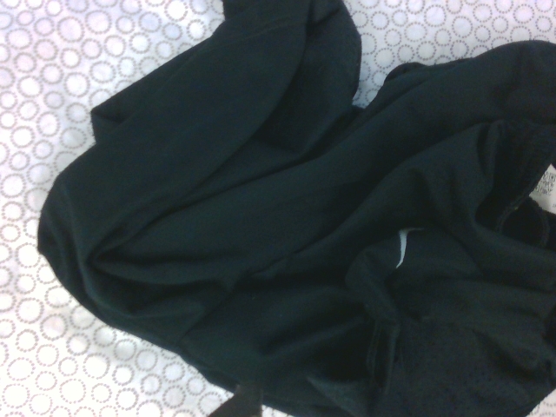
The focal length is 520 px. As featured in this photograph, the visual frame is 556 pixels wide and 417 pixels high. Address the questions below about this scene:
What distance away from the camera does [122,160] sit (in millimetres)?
305

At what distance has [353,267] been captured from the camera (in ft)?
0.943

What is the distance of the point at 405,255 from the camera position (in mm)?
283

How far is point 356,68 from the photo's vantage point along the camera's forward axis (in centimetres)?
34.1

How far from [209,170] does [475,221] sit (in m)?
0.153

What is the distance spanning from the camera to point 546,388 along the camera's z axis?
29.0 cm

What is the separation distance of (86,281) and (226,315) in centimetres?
8.1

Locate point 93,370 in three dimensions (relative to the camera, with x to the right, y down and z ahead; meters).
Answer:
(-0.117, 0.103, 0.339)

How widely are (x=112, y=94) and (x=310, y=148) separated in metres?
0.134

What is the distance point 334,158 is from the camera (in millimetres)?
319

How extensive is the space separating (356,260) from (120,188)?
0.138m

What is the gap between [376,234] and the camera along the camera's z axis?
1.040 ft

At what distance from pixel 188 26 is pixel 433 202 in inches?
7.62

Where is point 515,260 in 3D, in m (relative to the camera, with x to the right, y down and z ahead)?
(0.129, 0.028, 0.287)

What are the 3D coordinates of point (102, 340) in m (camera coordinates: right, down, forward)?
(-0.112, 0.084, 0.340)

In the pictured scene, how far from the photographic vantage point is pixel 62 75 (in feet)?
1.126

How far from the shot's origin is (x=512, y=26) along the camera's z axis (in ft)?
1.216

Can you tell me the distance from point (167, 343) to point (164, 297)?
2.9cm
